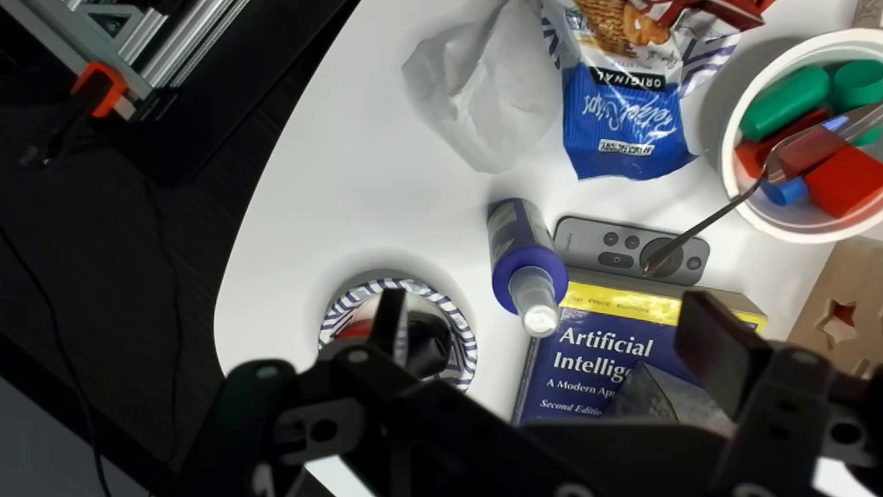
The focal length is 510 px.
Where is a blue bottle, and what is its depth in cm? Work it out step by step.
Position in the image: (526, 261)
Endpoints: (491, 284), (556, 252)
Size in pixels = sqrt((556 - 491)**2 + (284 - 252)**2) = 72 px
Real size ~ 4.7 cm
Distance from the camera = focal length * real size / size in pixels = 510 * 4.7 / 72 = 33.3 cm
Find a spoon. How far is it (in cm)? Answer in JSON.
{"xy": [793, 162], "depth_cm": 39.6}
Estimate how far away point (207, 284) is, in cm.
139.6
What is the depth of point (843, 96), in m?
0.379
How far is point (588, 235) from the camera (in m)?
0.456
